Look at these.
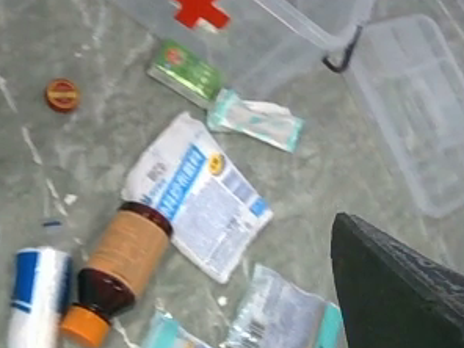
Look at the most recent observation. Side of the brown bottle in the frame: left.
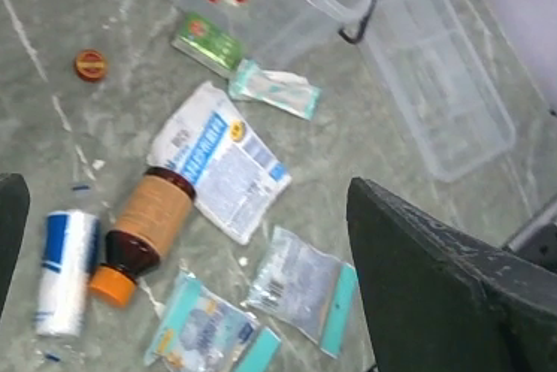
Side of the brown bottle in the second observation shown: left.
